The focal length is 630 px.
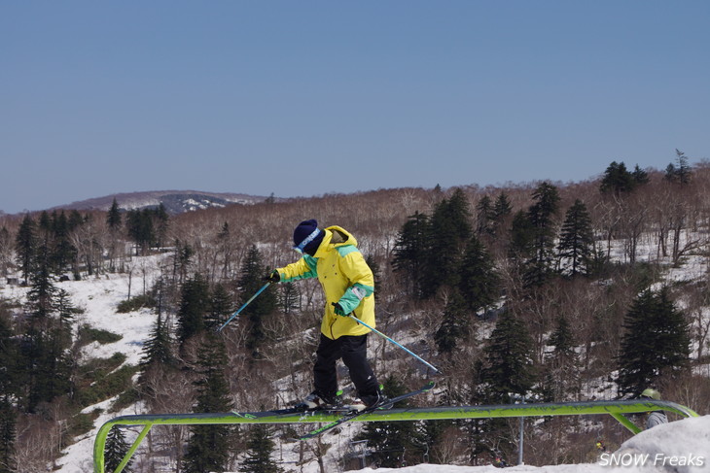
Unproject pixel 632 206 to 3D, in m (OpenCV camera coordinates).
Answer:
(33.71, -3.66, 76.94)

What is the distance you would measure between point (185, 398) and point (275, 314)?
19.0 m

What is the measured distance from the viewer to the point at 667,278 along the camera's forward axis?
62.8m

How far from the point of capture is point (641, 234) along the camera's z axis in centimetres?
7806

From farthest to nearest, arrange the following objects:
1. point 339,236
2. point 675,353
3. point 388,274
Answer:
point 388,274 > point 675,353 > point 339,236

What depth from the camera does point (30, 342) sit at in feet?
229

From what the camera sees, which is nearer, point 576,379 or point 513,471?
point 513,471

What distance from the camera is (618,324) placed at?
166ft

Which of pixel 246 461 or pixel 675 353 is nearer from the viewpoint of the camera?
pixel 246 461

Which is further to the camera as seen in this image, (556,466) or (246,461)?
(246,461)

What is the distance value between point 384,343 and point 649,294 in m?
20.9

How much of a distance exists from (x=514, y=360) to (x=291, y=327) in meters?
27.1

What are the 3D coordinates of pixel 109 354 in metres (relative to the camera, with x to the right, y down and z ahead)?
(-26.81, 12.95, 69.19)

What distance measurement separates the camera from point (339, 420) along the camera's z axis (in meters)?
6.53

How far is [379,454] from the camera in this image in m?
32.4

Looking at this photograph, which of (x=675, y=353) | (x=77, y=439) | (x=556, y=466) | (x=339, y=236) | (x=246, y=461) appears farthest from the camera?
(x=77, y=439)

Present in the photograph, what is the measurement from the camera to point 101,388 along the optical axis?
62.4 m

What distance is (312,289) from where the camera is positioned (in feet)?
237

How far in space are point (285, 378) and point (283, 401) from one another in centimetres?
747

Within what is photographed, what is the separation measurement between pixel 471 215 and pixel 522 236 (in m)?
15.0

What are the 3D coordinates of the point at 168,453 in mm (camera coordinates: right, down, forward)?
(-13391, 15593, 45562)

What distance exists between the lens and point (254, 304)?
206 ft

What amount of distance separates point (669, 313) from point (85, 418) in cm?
4853
